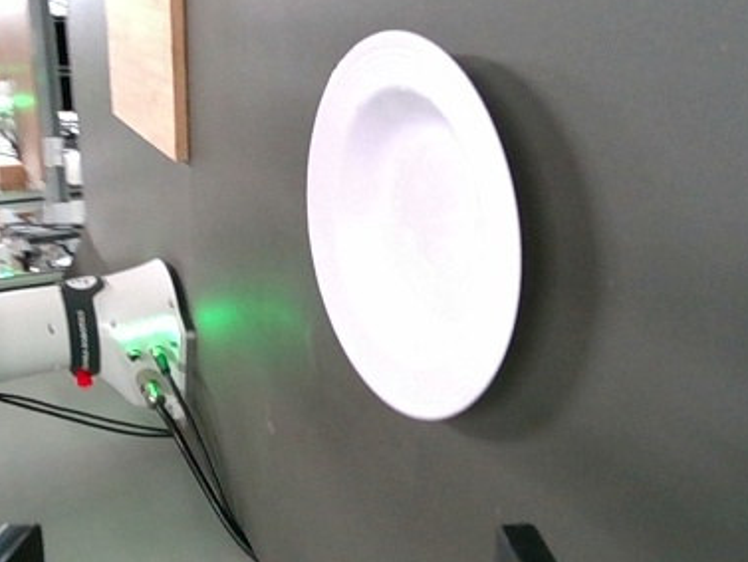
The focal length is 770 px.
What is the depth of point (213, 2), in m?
0.748
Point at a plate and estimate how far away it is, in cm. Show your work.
Location: (411, 195)
Edge pixels: (394, 33), (433, 420)
Size in the image = sqrt((433 - 394)^2 + (420 - 33)^2) = 389 px
Physical size ≈ 21.2 cm
Distance = focal length * physical size / size in the image = 770 * 21.2 / 389 = 42.0 cm
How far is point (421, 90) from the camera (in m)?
0.403
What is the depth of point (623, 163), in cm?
32.7
